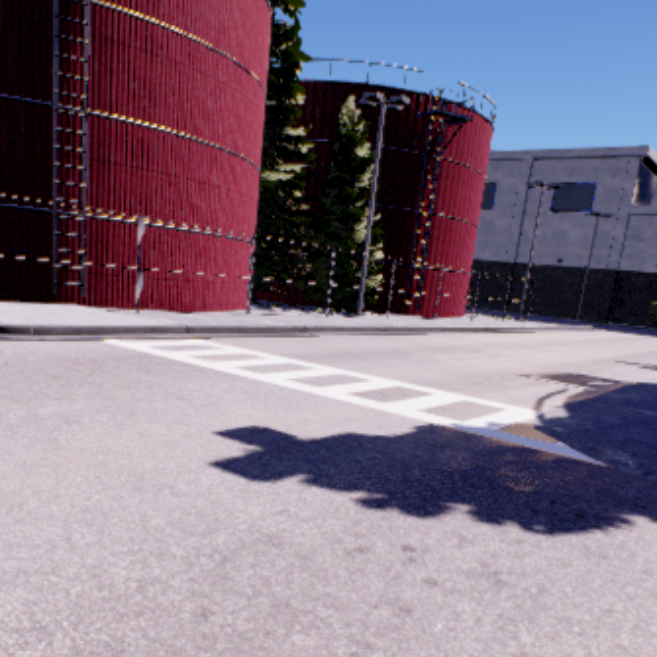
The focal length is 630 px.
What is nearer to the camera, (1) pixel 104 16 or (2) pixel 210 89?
(1) pixel 104 16

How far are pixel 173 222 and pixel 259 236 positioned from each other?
35.0 ft

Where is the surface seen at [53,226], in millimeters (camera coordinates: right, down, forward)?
(-8676, -3061, 20344)

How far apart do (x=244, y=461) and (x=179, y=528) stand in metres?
1.86

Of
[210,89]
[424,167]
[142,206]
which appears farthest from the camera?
[424,167]

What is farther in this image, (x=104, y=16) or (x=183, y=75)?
(x=183, y=75)

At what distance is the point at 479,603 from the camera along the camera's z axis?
3854mm

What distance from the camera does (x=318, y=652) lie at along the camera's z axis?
3.12m

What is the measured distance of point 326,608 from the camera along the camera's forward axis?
3.57m

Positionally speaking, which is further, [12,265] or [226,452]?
[12,265]

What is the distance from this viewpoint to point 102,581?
3.61m

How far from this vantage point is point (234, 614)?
11.1 ft

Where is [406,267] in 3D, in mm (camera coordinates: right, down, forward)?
(4632, -3338, 38705)

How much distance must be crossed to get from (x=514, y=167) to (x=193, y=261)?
170 ft

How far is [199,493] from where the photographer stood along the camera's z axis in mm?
5299

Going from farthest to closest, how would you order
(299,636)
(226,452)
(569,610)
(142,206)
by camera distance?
(142,206) → (226,452) → (569,610) → (299,636)

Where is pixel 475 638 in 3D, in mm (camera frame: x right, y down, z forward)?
(855, 1803, 3424)

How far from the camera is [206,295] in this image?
24952 millimetres

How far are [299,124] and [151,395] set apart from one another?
31202 mm

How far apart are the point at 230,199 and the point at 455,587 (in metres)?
23.2

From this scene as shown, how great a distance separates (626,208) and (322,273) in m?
39.0

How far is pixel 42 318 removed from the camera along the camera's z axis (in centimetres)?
1519

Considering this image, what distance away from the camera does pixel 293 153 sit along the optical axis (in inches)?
1395
